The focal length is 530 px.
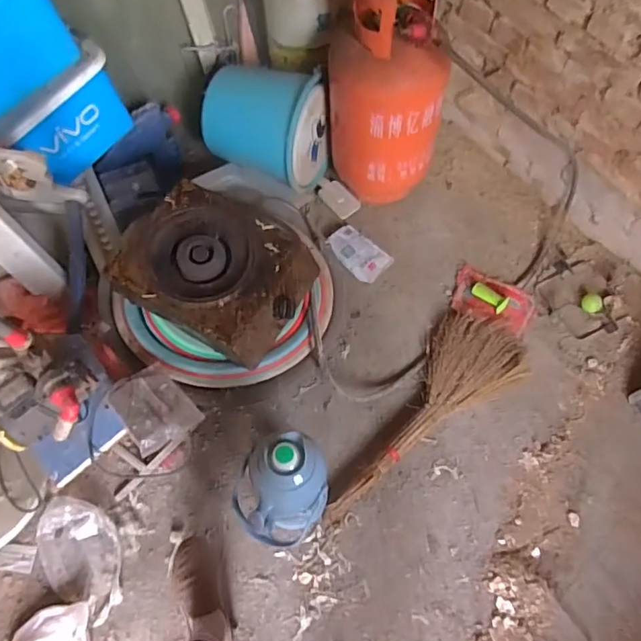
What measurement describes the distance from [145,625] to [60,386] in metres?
0.596

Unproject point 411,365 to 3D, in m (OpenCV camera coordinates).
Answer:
(0.240, 0.119, 1.397)

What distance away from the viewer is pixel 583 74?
1331 millimetres

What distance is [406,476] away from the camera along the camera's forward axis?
1.260m

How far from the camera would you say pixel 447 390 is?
1335 mm

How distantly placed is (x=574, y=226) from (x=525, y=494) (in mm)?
800

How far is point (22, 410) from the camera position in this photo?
941 millimetres

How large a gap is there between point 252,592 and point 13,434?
1.960 feet

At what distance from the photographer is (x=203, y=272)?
109.2 centimetres

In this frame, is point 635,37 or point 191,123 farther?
point 191,123

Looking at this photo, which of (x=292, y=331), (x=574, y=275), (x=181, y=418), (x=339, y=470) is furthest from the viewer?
(x=574, y=275)

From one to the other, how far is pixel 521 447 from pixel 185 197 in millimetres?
978

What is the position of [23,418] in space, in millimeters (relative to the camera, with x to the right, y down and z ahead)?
(-545, 180, 956)

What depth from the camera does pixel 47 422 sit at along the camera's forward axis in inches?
38.72

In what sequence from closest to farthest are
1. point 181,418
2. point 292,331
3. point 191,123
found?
point 181,418 < point 292,331 < point 191,123

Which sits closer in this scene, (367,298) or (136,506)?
(136,506)

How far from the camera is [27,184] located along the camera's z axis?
3.516 feet

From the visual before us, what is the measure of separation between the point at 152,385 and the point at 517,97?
1.246 metres

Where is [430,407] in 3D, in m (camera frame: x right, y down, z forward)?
(0.273, 0.218, 1.317)

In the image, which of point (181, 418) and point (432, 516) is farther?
point (432, 516)

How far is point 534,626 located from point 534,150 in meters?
1.239

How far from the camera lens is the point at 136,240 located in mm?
1094

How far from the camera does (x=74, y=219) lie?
122.8 cm
